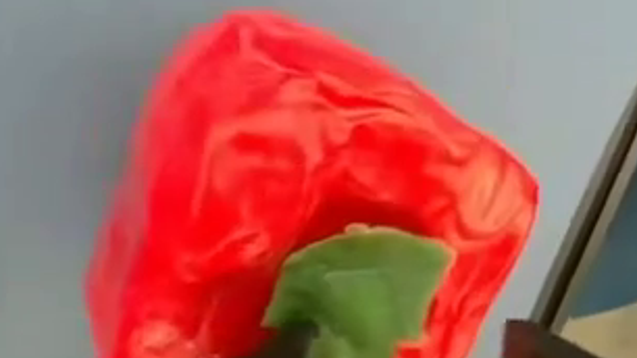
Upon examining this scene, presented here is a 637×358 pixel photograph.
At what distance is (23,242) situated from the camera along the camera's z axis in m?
0.148

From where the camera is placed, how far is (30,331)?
15.3 cm

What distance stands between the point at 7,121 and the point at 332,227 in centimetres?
8.0

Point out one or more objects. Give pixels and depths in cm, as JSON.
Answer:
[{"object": "red pepper", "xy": [296, 213], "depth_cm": 9.8}, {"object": "green stem", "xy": [357, 298], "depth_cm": 9.8}]

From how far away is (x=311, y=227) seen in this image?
99 millimetres

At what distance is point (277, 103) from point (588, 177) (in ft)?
0.474

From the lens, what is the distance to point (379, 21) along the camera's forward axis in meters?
0.169

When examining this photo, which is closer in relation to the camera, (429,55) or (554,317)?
(429,55)

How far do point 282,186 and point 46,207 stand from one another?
0.075 m

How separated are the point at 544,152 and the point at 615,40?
0.127 ft

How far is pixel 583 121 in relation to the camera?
20.2cm

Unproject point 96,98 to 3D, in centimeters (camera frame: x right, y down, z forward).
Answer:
(-4.7, -1.7, 14.7)

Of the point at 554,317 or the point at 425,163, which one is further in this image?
the point at 554,317

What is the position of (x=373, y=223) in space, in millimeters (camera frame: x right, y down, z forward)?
(8, 7, 102)

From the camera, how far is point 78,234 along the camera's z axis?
15.2 centimetres

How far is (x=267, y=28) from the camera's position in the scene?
109mm

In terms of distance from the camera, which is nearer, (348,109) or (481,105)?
(348,109)

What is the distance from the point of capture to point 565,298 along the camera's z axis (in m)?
0.219
